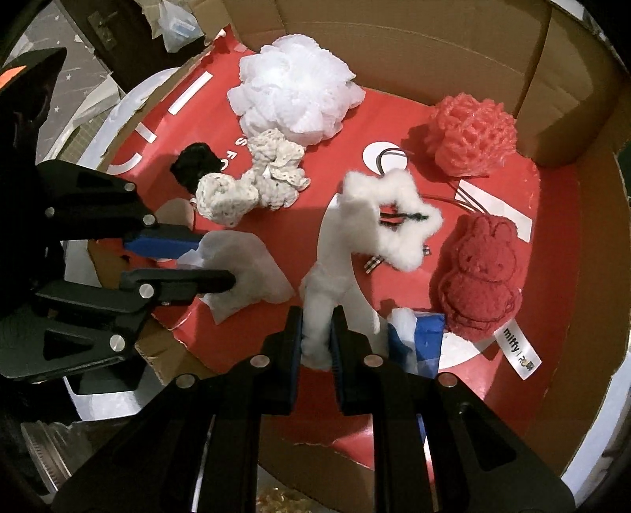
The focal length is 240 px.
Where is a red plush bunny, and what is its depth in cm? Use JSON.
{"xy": [478, 294], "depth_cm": 9.1}
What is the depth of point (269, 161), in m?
0.14
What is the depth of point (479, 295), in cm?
9.1
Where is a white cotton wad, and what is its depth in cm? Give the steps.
Pixel: (241, 253)
Opposite edges: (205, 233), (253, 303)
Span in pixels = √((253 - 205)² + (303 - 233)²) = 85 px
True span ≈ 4.7 cm
Distance from the camera = focal length × true span / span in pixels = 240 × 4.7 / 85 = 13.3 cm
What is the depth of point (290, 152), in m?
0.14
